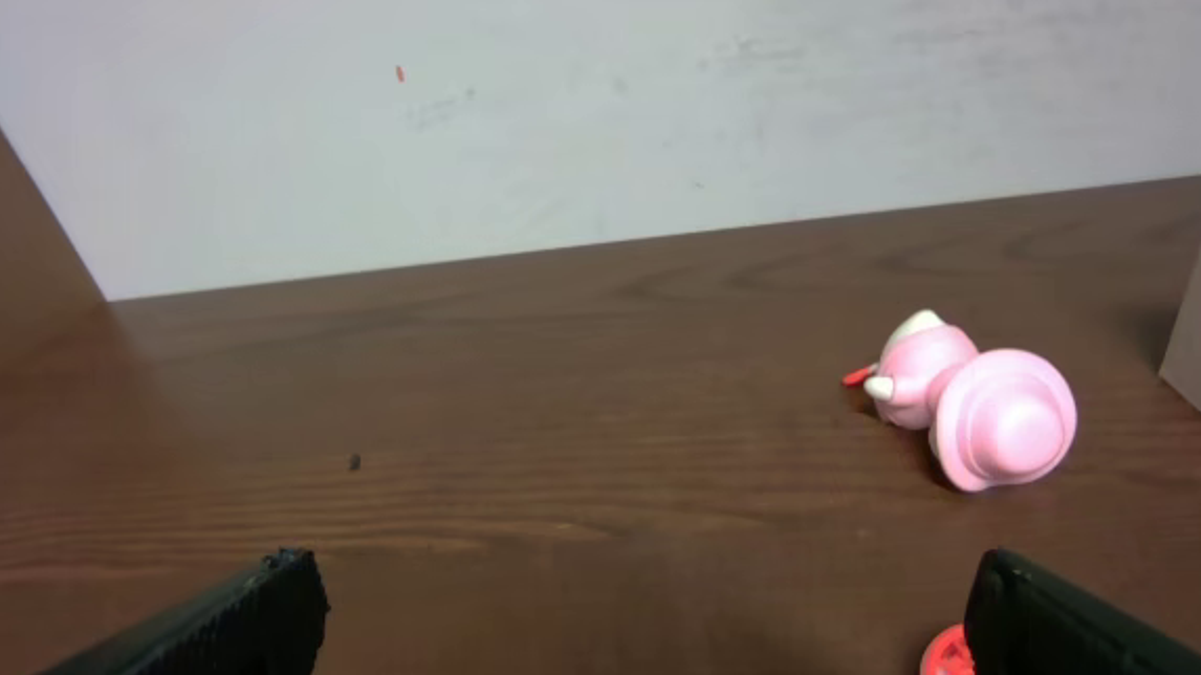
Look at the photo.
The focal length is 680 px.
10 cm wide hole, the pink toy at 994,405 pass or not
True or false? True
